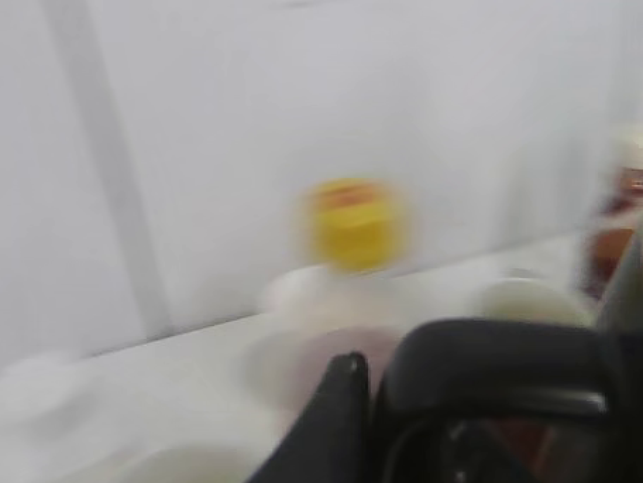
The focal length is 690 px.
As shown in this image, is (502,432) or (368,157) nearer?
(502,432)

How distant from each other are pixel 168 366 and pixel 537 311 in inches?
9.89

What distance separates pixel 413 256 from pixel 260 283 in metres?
0.13

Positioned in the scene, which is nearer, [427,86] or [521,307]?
[521,307]

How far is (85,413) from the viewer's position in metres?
0.33

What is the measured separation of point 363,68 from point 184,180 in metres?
0.14

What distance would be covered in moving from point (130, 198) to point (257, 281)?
0.380 ft

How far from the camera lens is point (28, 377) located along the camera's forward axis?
0.32m

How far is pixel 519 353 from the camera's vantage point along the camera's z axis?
9.1 centimetres

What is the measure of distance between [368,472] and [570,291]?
0.48m

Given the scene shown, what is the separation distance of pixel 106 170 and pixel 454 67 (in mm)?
243

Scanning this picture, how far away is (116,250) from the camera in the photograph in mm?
469

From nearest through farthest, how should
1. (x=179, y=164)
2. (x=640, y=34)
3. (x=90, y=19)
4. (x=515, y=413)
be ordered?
(x=515, y=413) → (x=90, y=19) → (x=179, y=164) → (x=640, y=34)

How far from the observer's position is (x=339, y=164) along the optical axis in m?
0.49

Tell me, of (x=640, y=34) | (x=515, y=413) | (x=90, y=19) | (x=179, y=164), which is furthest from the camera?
(x=640, y=34)

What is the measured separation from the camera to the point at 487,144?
0.53m

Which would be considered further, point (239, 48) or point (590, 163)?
point (590, 163)

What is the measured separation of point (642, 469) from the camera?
0.285ft

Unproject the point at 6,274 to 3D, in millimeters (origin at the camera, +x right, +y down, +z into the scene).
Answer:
(-195, 20, 452)

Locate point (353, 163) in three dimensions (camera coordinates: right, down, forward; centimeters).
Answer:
(2.3, -5.6, 49.6)

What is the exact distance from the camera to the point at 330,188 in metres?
0.22

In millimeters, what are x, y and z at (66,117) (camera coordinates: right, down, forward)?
(-146, -71, 413)

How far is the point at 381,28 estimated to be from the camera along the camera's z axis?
0.45 meters
